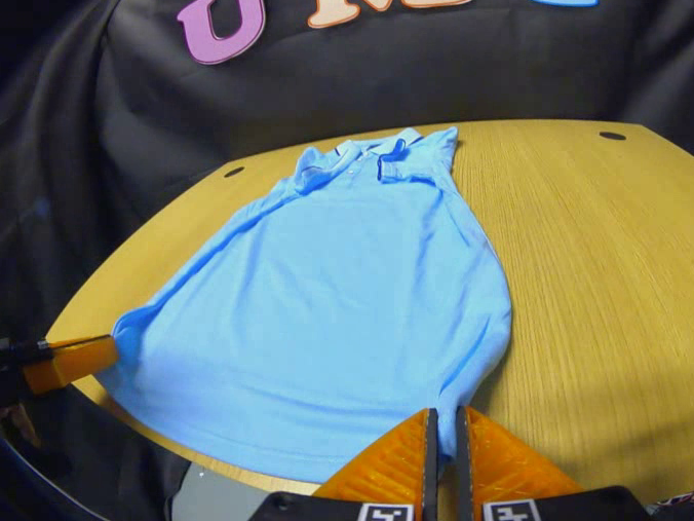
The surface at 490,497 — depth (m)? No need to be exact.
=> Approx. 0.07 meters
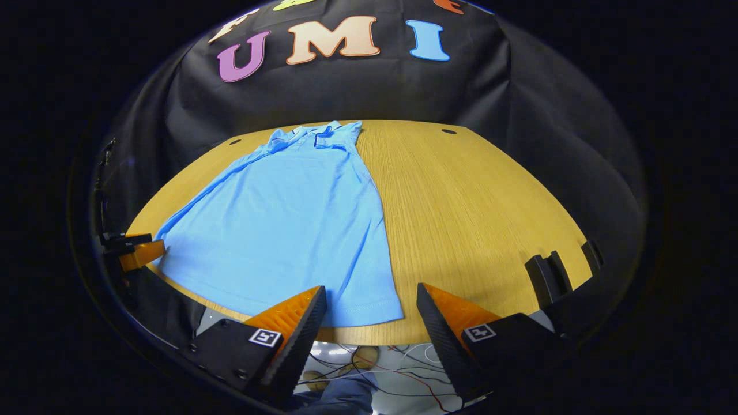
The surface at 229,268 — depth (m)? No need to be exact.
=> Approx. 0.15 meters
